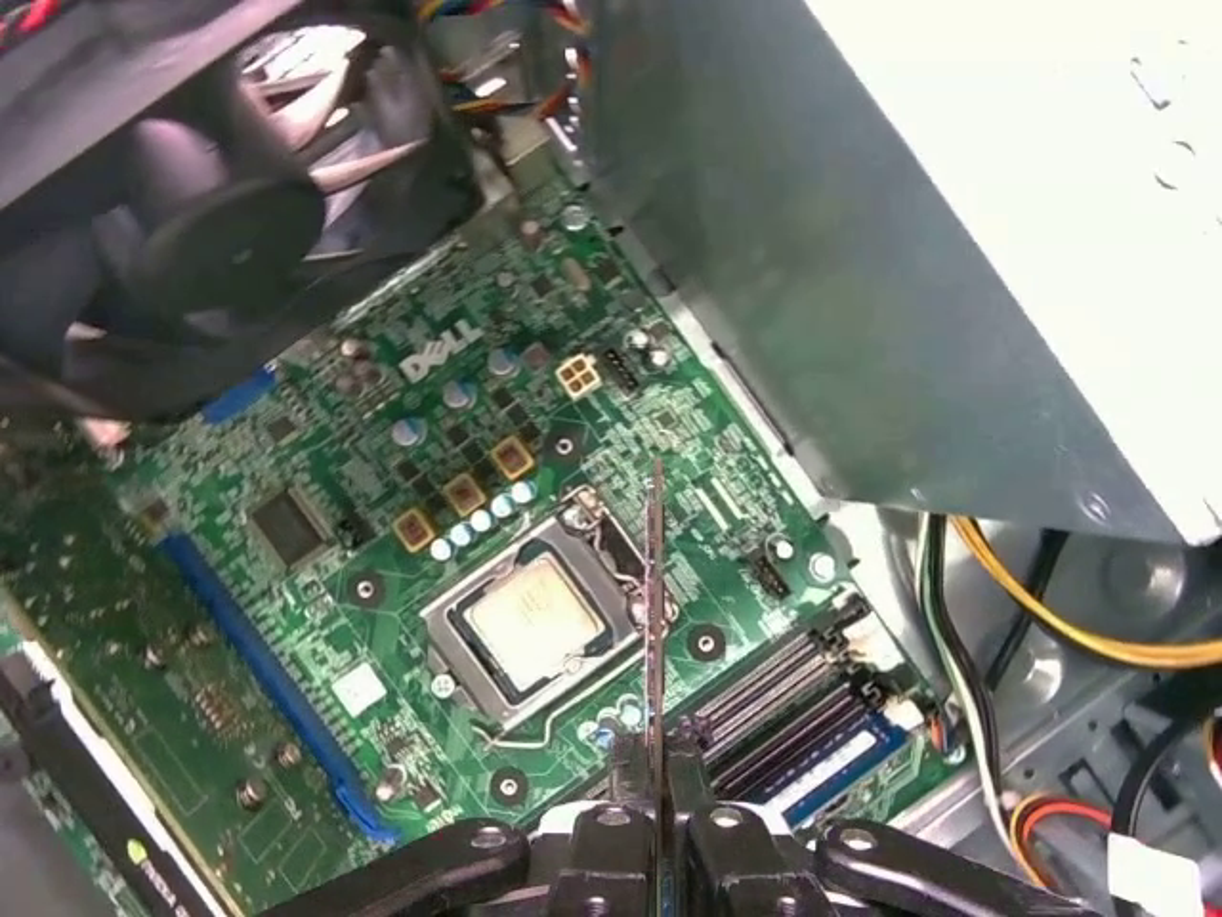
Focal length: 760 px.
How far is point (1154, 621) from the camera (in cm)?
25.1
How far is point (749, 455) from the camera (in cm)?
23.7
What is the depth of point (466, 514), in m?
0.23
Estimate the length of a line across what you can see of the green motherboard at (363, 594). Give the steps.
Physical size ≈ 18.2 cm
Opposite edges: (106, 733), (728, 399)
Apparent size = √((728 − 106)² + (733 − 399)²) = 706 px
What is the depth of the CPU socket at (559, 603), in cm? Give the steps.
Physical size ≈ 6.6 cm
Opposite edges: (457, 680), (633, 548)
Apparent size = √((633 − 457)² + (680 − 548)²) = 220 px
Depth = focal length × physical size ÷ apparent size = 760 × 6.6 ÷ 220 = 22.8 cm
